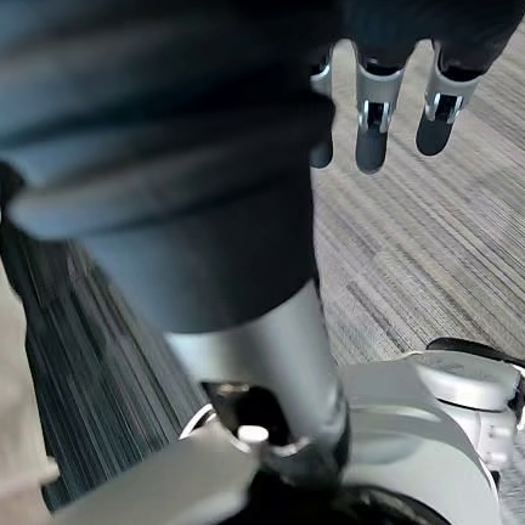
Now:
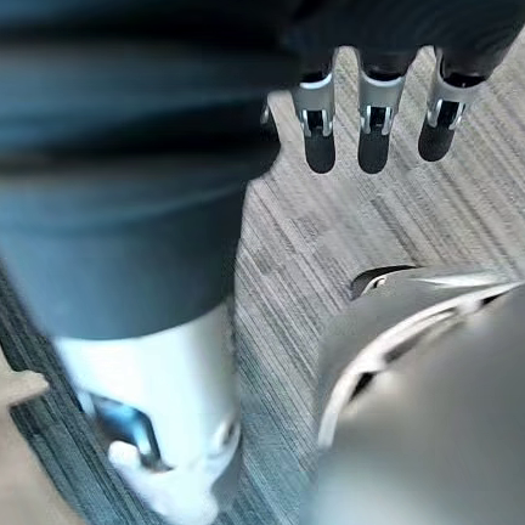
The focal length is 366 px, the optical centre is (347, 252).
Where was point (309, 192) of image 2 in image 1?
hidden
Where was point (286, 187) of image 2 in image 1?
hidden
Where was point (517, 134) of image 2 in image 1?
[455, 209]
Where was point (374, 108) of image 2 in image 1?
on the gripper
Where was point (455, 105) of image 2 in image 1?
on the gripper
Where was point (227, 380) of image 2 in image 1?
on the gripper
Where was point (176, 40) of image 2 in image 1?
on the gripper
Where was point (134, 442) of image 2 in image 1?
on the gripper
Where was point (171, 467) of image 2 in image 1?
on the gripper
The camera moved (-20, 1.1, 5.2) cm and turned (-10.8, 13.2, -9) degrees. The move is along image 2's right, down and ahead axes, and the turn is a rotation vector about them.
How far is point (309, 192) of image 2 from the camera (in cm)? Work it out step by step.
Same point in image 1: hidden, so can't triangulate
Depth by eye ≈ 56.4 cm
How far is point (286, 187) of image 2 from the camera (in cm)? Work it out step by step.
Same point in image 1: hidden, so can't triangulate
Depth by eye ≈ 56.6 cm
